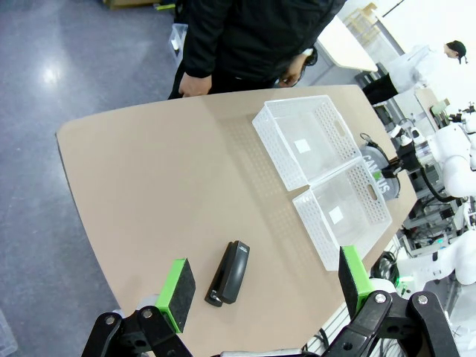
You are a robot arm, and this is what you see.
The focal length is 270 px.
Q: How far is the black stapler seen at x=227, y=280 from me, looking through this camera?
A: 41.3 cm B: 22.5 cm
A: A
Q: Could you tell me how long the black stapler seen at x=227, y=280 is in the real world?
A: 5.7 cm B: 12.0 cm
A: B
